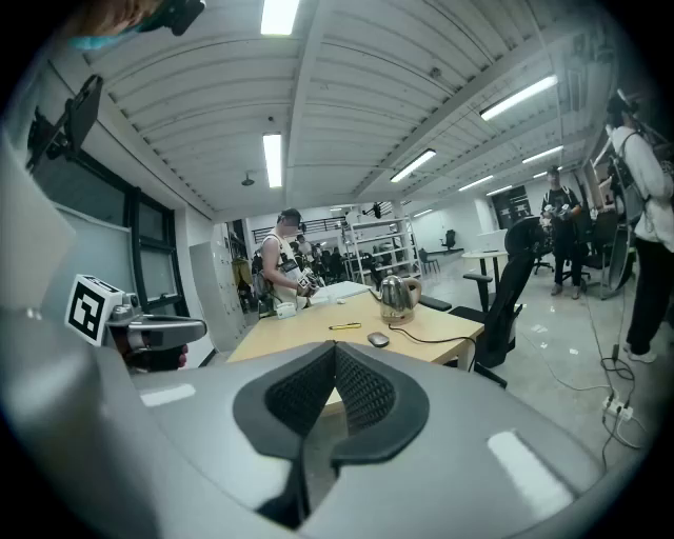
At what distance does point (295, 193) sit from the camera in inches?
140.75

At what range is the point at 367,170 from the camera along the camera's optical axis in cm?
322.2

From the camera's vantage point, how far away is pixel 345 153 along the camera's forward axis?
8.177 ft

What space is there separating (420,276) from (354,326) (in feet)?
14.32

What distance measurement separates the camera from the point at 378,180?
372.2 centimetres

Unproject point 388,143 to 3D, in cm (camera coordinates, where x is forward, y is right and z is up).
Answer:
(236.5, 89.8, 213.5)

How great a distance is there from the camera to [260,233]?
15.469ft

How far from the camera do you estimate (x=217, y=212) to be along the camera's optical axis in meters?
3.29

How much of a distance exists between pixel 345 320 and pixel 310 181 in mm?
3247

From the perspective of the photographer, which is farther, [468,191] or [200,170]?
[468,191]

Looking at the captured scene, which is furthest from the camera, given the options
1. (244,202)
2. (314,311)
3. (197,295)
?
(244,202)

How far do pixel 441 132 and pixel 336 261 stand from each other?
4.09m

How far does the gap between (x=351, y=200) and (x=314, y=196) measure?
105.3cm

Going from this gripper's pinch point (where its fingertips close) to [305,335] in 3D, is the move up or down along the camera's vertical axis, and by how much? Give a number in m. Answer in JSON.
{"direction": "down", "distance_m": 0.312}

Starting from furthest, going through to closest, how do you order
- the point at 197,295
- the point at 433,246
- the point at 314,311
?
the point at 433,246, the point at 197,295, the point at 314,311

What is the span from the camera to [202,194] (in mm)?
2396

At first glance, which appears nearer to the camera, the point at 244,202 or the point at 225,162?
the point at 225,162

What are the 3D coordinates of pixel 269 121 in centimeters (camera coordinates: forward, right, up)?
(146.6, -83.5, 173.7)

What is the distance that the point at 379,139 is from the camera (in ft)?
7.32

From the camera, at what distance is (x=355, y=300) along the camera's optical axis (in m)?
1.22

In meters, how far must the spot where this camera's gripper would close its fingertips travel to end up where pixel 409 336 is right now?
0.57

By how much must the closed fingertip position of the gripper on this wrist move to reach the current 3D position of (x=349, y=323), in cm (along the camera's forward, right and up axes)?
(65.9, 6.5, -24.8)

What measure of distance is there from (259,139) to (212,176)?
1.11 meters

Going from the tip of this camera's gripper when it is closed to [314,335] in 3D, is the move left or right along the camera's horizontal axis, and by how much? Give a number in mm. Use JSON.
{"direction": "left", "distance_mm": 107}

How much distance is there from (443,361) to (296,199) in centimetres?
424.5

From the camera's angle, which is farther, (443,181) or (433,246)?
(433,246)

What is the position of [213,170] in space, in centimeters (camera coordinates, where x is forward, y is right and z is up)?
(192.6, -197.3, 149.0)
